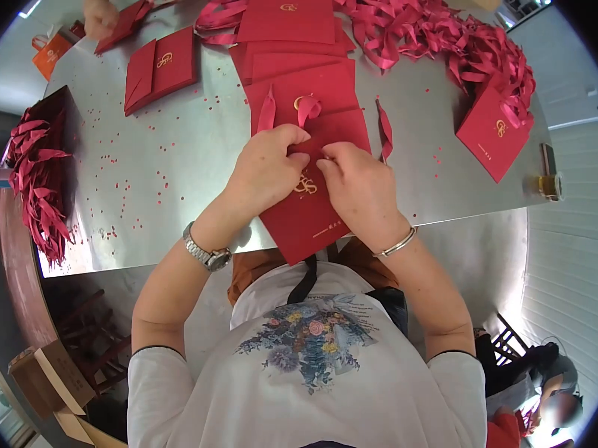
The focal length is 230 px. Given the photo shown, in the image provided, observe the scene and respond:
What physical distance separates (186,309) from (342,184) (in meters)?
0.235

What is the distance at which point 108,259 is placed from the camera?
0.309m

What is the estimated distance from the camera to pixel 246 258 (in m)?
0.470

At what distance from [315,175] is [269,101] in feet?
0.382

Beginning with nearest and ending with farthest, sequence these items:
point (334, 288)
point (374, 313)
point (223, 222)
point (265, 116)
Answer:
point (223, 222) < point (265, 116) < point (374, 313) < point (334, 288)

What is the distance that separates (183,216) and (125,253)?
140 millimetres

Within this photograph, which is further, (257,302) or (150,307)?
(257,302)

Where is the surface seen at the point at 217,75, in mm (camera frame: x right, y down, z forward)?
(-128, -242, 297)

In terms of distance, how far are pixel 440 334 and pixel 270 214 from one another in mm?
285

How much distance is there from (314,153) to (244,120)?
12.5 centimetres

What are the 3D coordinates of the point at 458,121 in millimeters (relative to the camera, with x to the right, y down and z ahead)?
(322, -212, 346)

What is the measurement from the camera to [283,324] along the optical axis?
11.12 inches

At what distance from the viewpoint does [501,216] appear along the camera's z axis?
1178 millimetres

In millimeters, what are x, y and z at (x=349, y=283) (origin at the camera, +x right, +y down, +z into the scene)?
(92, 106, 393)

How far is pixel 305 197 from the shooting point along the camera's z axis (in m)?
0.292

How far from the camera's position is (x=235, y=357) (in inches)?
8.47

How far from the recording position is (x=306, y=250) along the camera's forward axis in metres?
0.311

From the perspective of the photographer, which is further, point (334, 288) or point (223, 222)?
point (334, 288)

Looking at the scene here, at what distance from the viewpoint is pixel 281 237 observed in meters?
0.305

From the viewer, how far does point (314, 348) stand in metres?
0.243

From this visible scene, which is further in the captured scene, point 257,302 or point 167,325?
point 257,302

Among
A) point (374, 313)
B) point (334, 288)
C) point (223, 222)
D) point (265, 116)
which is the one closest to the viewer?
point (223, 222)

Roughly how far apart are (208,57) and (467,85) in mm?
519
